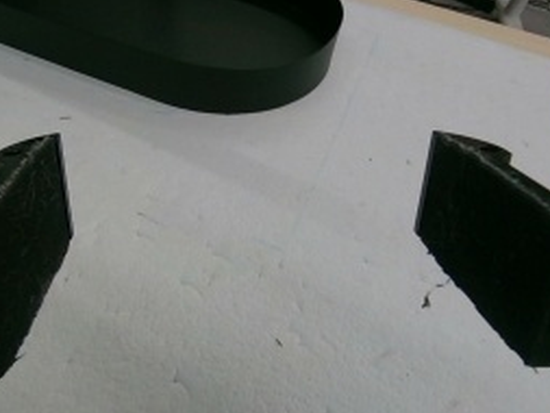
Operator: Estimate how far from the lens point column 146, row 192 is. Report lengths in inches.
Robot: 8.4 inches.
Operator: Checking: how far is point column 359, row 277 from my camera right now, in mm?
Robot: 207 millimeters.
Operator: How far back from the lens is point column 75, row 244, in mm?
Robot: 188 millimeters.
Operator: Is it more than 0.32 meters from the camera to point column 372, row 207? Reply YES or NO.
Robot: NO.
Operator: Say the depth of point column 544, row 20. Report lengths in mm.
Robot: 1920 millimeters.
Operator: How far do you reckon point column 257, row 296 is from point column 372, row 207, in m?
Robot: 0.077 meters.
